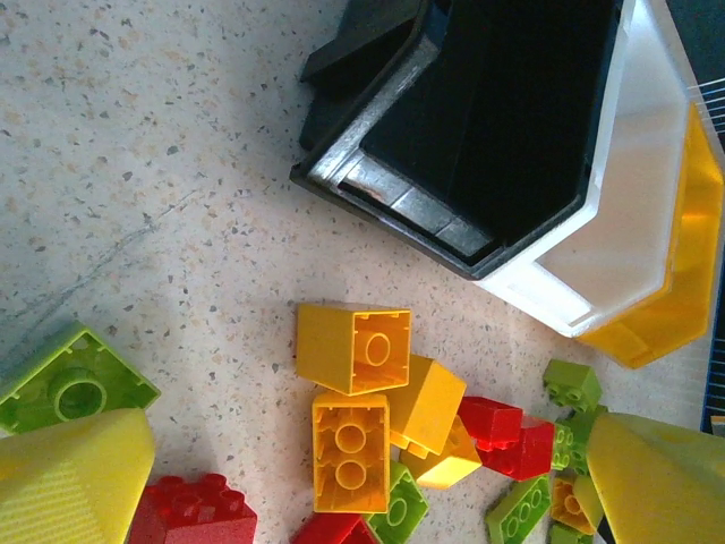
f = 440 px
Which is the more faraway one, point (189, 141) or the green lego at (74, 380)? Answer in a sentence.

Comparing how far point (189, 141) and the green lego at (74, 380) are from the camera, the farther is point (189, 141).

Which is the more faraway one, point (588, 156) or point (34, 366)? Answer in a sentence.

Comparing how far point (588, 156) and point (34, 366) are from the camera, the farther is point (588, 156).

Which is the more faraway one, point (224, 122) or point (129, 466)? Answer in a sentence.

Comparing how far point (224, 122) and point (129, 466) are from the camera, the farther is point (224, 122).

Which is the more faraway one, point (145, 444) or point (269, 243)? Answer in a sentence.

Comparing how far point (145, 444) and point (269, 243) are from the camera, the farther is point (269, 243).

